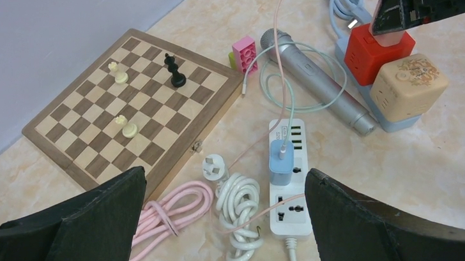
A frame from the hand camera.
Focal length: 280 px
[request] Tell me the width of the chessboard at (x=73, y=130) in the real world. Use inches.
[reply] 11.4 in or so.
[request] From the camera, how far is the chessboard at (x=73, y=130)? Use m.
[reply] The camera is 0.459 m from the chessboard at (x=73, y=130).
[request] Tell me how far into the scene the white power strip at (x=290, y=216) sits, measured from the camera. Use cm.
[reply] It's roughly 32.4 cm from the lens.
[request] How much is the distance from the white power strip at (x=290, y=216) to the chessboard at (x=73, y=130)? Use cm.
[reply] Around 37.1 cm, point to point.
